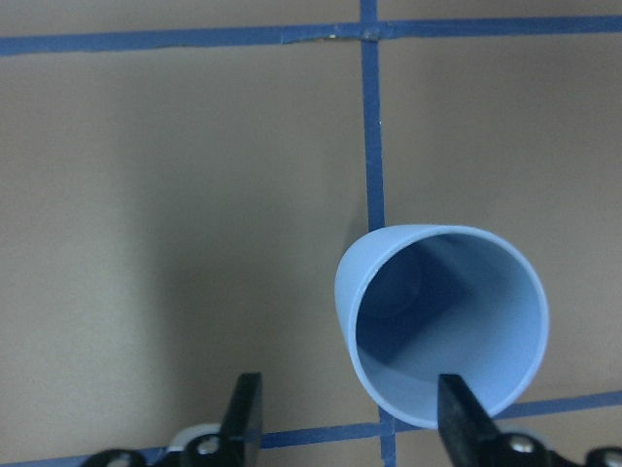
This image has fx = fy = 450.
> What's the z-distance of the surface at (x=10, y=27) from the camera? Use m.
That's 0.239 m.
> Tell me how far it is between the surface at (x=202, y=241) and the surface at (x=147, y=17). Use m.
About 0.125 m apart.
> What's the camera's distance to the surface at (x=132, y=55)? Use m.
0.246 m or so.
> What depth would a depth sensor at the camera report for the surface at (x=147, y=17)? Use m.
Close to 0.244 m.
> Estimate, in the real 3D scene, the distance from the surface at (x=566, y=123) to the surface at (x=10, y=27). Use m.
0.318 m or so.
> How far away from the viewer does the surface at (x=202, y=241) sit? Use m.
Estimated at 0.261 m.
> Would the surface at (x=300, y=176) be more than 0.1 m from the camera in this shot?
Yes.
